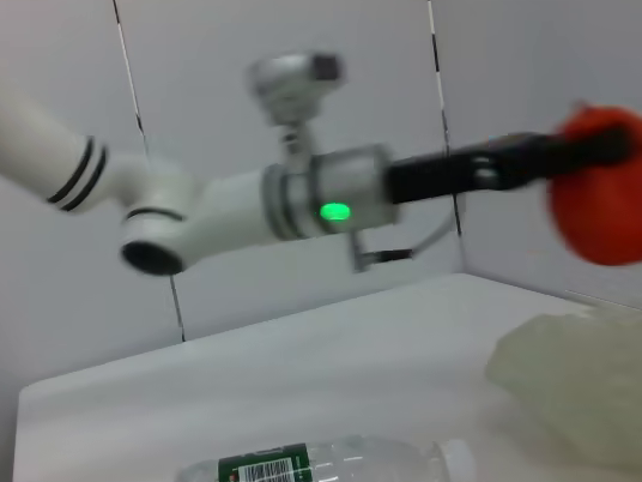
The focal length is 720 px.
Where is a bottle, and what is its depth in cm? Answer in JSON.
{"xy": [356, 476], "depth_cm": 41.9}
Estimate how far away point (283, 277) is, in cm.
96.6
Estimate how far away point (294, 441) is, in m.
0.586
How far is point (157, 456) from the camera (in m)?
0.603
